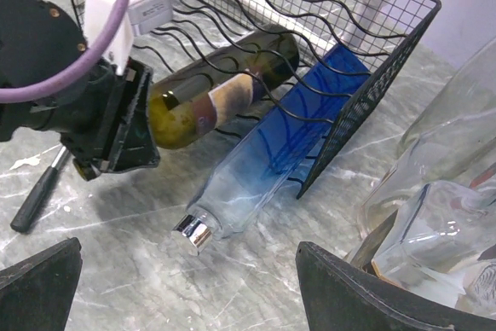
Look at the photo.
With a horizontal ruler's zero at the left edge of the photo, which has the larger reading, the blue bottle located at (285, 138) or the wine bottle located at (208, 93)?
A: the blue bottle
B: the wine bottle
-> A
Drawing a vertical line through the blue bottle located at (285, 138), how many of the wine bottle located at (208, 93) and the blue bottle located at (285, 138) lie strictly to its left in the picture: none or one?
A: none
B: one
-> B
